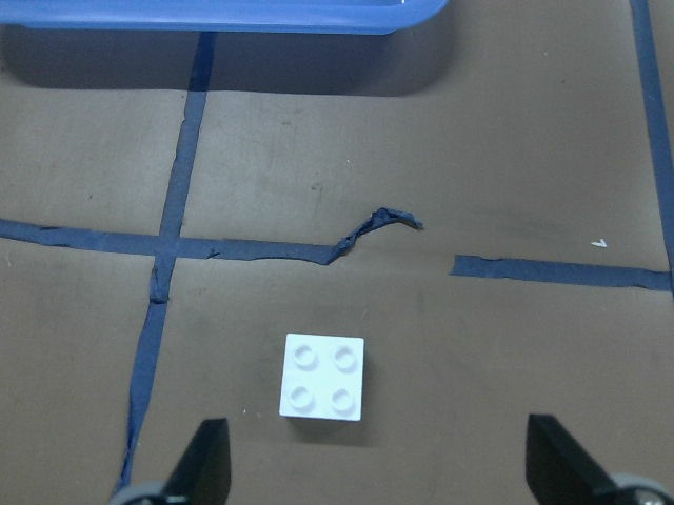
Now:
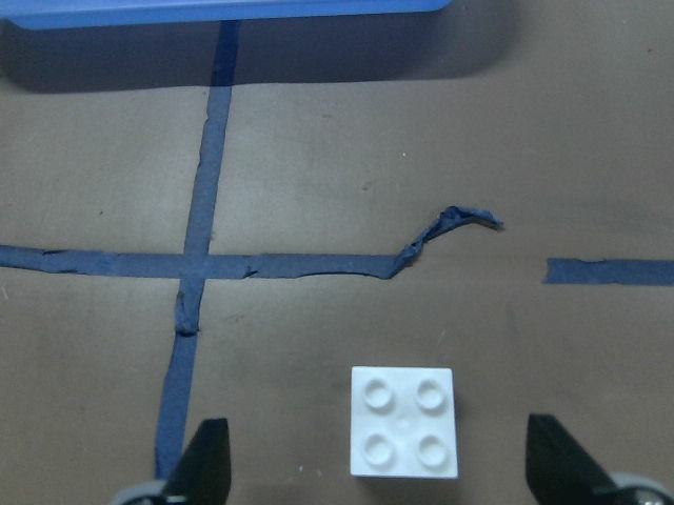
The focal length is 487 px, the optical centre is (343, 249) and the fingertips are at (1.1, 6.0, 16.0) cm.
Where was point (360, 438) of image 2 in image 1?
[288, 388]
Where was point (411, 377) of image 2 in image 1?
[332, 343]
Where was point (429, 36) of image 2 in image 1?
[378, 57]
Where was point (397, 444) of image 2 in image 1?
[316, 394]
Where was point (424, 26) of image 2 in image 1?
[375, 48]
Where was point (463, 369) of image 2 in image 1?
[378, 339]
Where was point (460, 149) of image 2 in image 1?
[395, 159]
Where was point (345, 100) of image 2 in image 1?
[303, 110]
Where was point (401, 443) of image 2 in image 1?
[319, 393]
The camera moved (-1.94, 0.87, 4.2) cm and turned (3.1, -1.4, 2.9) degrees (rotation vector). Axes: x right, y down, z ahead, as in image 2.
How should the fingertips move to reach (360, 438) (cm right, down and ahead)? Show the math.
In image 1: (288, 388)
Lens distortion: small
Without the rotation = (288, 388) rotated by (-3.1, 1.4, -2.9) degrees = (307, 419)
Disparity in x = 307 − 360 = -53 px
Pixels from centre = 307 − 343 = -36 px
Depth = (focal length × move right − pixels from centre × move ahead) / disparity = (487 × (-1.94) − (-36) × 4.2) / (-53) = (-944.78 − (-151.2)) / (-53) = -793.58 / (-53) = 15.0 cm
Right of the camera = (x − centre x) × depth / focal length = (360 − 343) × 15.0 / 487 = 0.5 cm
Down from the camera = (y − centre y) × depth / focal length = (438 − 249) × 15.0 / 487 = 5.8 cm
Offset = (right, down, depth) − fingertips = (0.5, 5.8, 15.0) − (1.1, 6.0, 16.0) = (-0.6, -0.2, -1.0) cm
Is that point where the fingertips would close? yes
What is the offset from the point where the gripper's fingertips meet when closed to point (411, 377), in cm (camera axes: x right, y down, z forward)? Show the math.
In image 1: (332, 343)
Lens distortion: small
Without the rotation = (332, 343) rotated by (-3.1, 1.4, -2.9) degrees = (349, 371)
Disparity in x = 349 − 411 = -62 px
Pixels from centre = 349 − 343 = 6 px
Depth = (focal length × move right − pixels from centre × move ahead) / disparity = (487 × (-1.94) − 6 × 4.2) / (-62) = (-944.78 − 25.2) / (-62) = -969.98 / (-62) = 15.6 cm
Right of the camera = (x − centre x) × depth / focal length = (411 − 343) × 15.6 / 487 = 2.2 cm
Down from the camera = (y − centre y) × depth / focal length = (377 − 249) × 15.6 / 487 = 4.1 cm
Offset = (right, down, depth) − fingertips = (2.2, 4.1, 15.6) − (1.1, 6.0, 16.0) = (1.1, -1.9, -0.4) cm
Is that point where the fingertips would close? no
